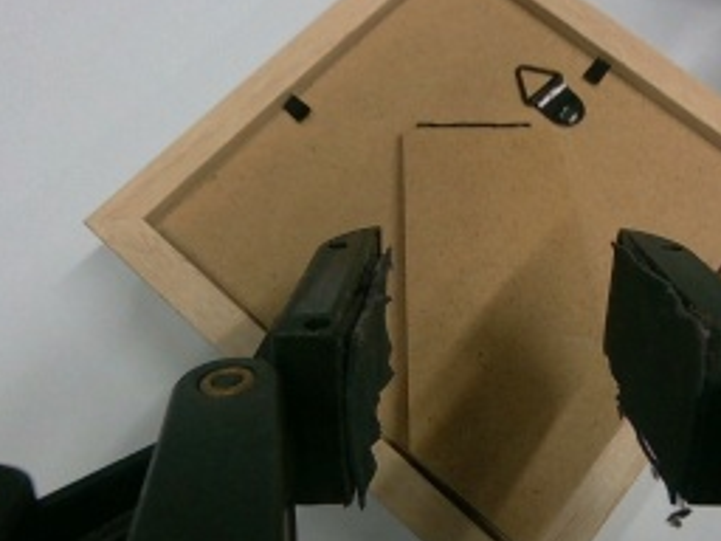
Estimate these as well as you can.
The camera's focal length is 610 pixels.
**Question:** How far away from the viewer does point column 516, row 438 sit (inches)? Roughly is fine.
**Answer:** About 5 inches.

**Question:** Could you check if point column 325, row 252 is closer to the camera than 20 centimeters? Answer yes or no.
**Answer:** Yes.

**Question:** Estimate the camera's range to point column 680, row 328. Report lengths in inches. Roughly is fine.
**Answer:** 3 inches from the camera.

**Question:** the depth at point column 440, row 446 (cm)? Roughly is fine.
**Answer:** About 12 centimeters from the camera.

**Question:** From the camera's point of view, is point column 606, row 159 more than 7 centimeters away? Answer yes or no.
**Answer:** Yes.

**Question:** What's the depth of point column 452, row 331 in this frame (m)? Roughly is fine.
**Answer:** About 0.12 meters.

